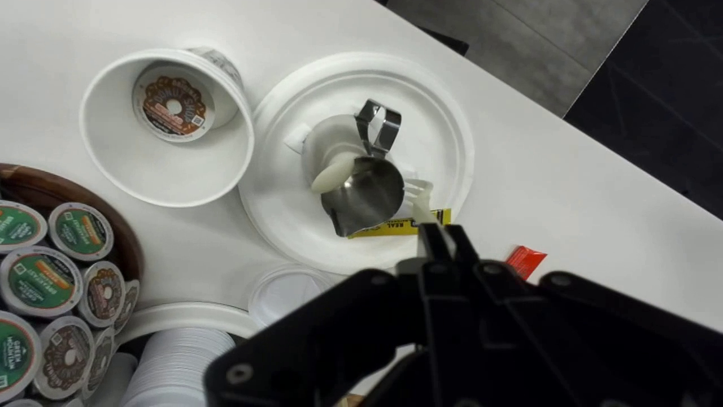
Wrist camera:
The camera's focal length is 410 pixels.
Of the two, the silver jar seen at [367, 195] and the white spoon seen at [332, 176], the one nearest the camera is the white spoon.
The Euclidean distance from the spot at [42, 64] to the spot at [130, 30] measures 71 millimetres.
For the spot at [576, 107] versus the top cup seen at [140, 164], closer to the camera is the top cup seen at [140, 164].
